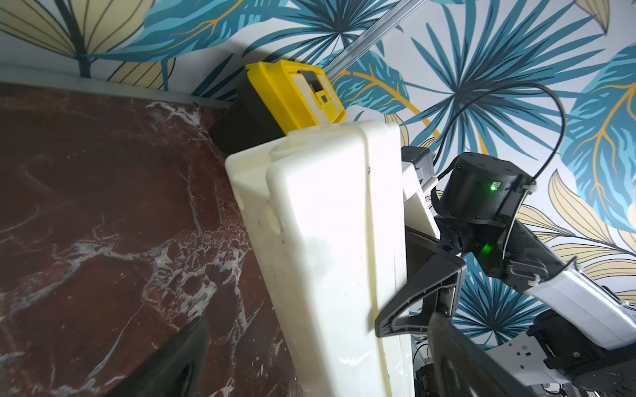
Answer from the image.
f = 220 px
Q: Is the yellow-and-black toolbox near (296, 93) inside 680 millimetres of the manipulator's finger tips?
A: Yes.
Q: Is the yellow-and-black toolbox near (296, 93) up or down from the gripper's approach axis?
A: Up.
